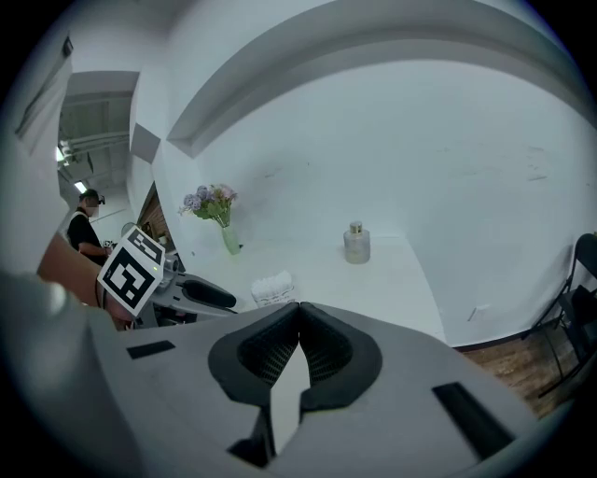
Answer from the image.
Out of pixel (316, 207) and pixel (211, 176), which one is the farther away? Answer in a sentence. The farther one is pixel (211, 176).
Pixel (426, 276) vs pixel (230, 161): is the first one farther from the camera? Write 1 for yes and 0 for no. 0
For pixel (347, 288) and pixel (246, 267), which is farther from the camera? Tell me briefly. Pixel (246, 267), I'd say.
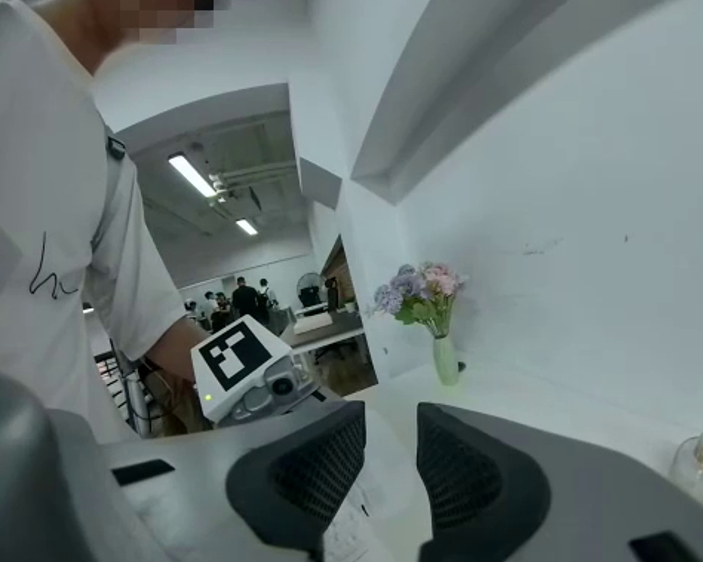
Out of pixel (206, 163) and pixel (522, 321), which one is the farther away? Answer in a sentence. The farther one is pixel (206, 163).
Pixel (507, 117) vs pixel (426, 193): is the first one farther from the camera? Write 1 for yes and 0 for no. 0
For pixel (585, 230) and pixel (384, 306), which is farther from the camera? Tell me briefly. Pixel (384, 306), I'd say.
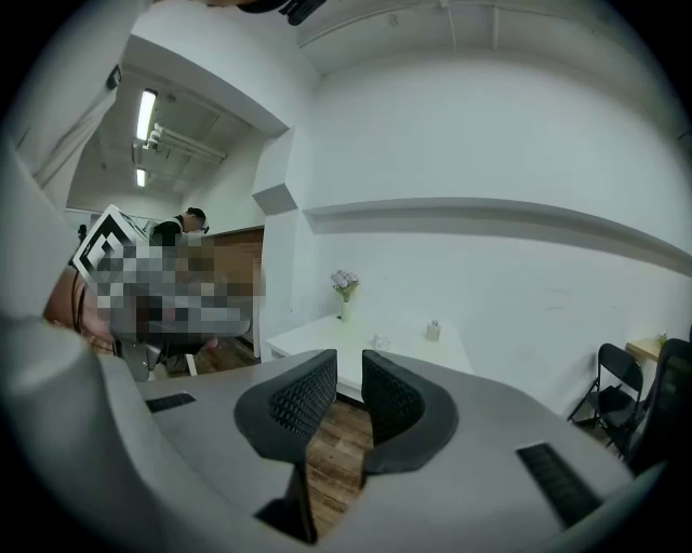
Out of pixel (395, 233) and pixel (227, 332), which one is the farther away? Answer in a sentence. The farther one is pixel (395, 233).
